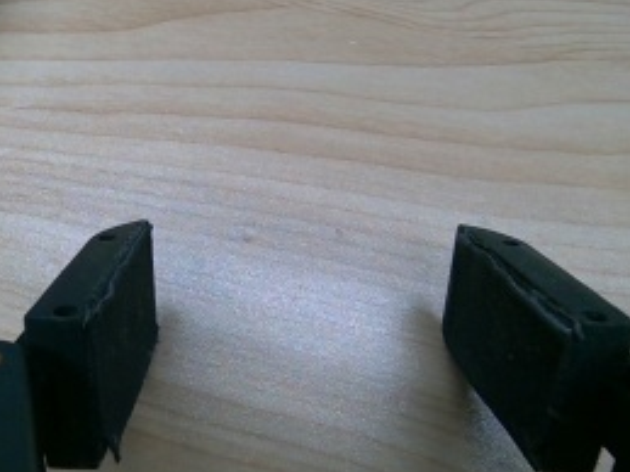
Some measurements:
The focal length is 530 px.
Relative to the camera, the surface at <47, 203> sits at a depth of 11.5 cm.
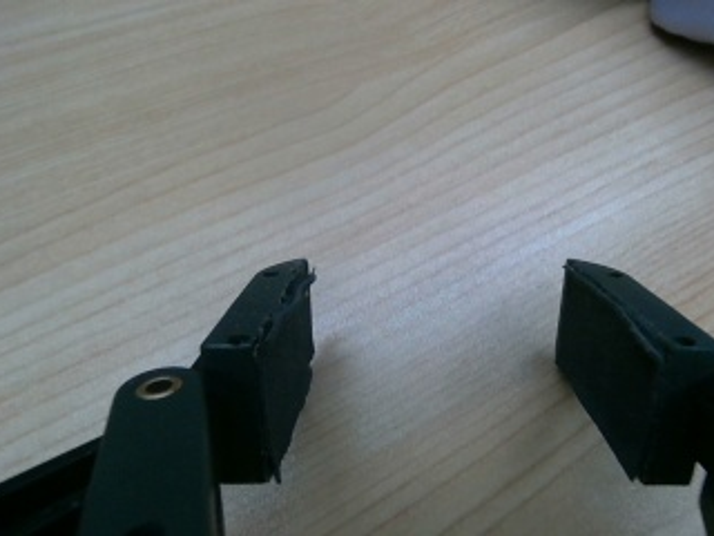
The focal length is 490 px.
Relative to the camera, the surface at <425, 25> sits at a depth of 16.9 cm.
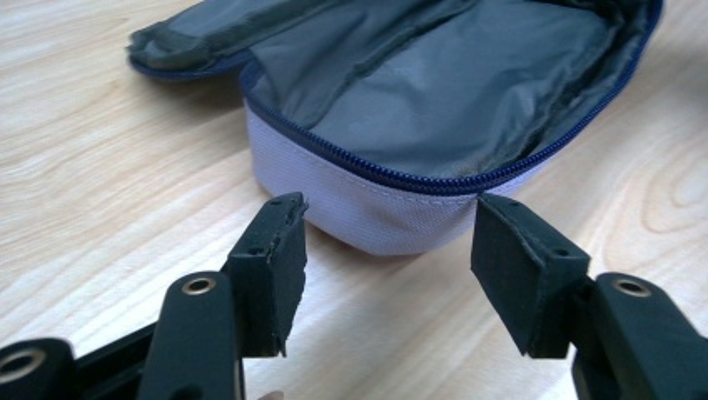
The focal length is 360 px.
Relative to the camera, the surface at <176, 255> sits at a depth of 14.1 cm.
